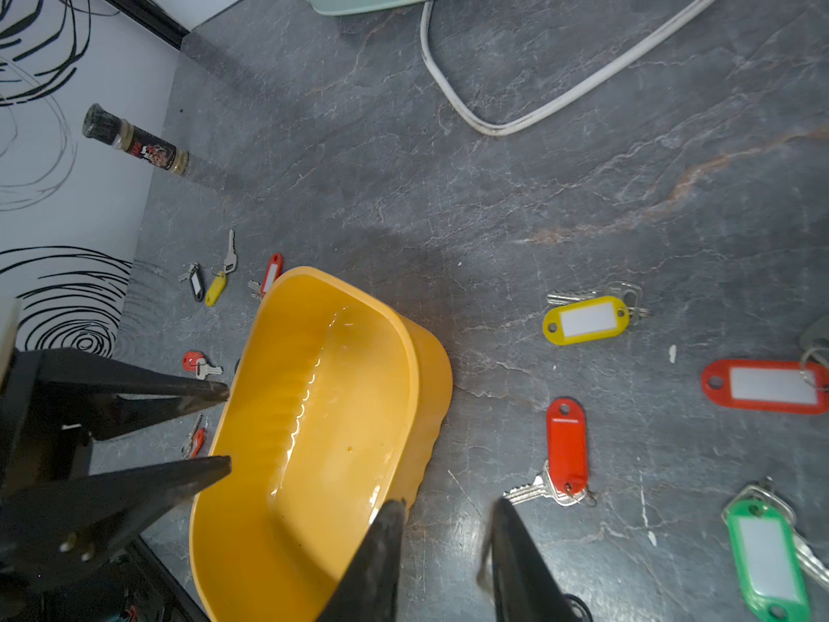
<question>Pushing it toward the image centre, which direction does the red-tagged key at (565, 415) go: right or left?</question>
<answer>Left</answer>
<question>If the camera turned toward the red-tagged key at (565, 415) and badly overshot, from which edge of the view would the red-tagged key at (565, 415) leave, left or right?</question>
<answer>Left</answer>
